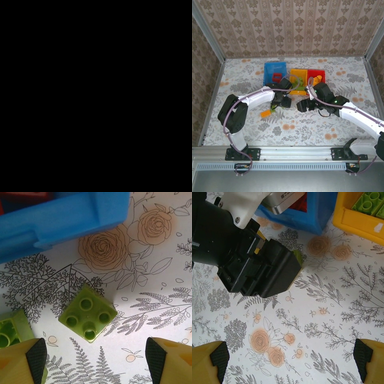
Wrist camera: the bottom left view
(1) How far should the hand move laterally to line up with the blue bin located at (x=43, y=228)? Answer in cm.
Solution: Left by 2.2 cm.
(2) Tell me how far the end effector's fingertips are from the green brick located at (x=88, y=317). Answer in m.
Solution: 0.023 m.
